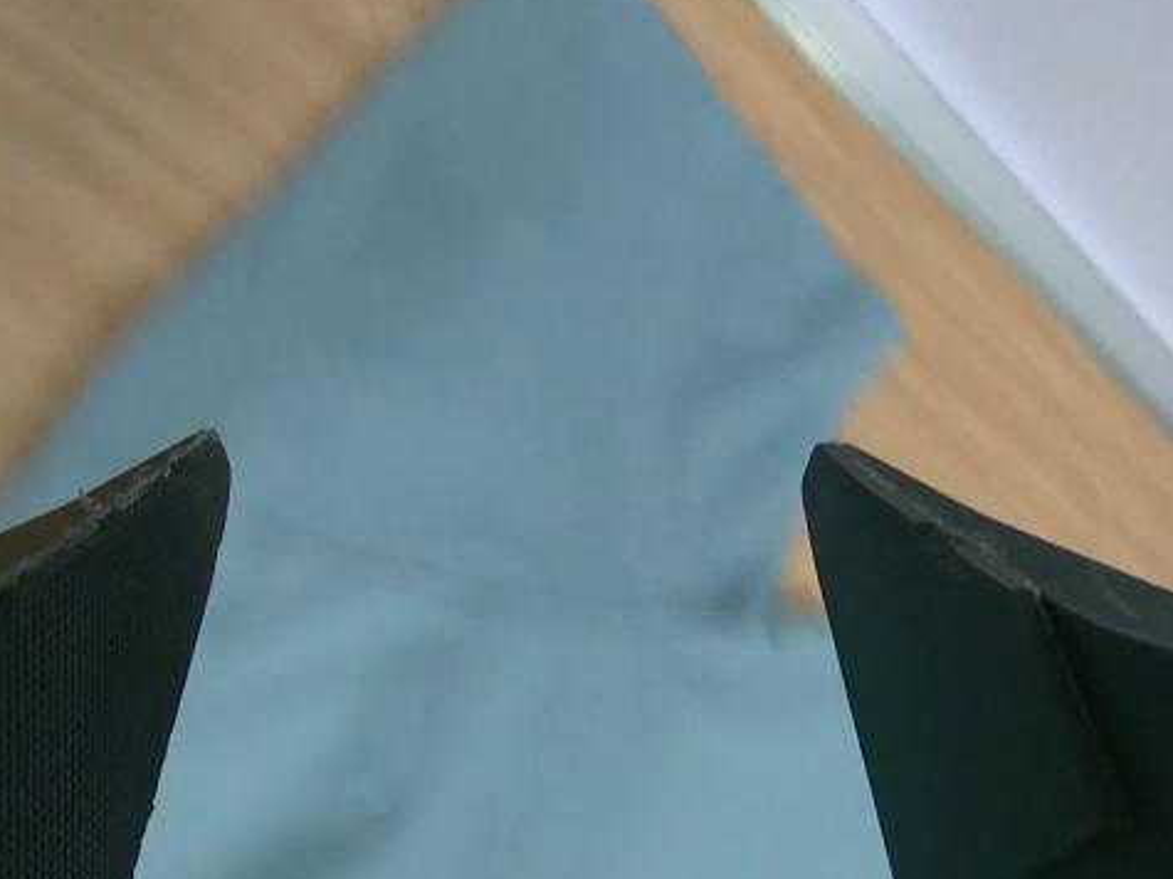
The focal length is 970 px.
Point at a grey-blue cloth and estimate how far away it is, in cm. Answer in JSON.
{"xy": [524, 356], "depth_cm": 29.0}
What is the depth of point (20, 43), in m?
0.232
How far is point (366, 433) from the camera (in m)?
0.273
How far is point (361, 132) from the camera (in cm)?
26.6
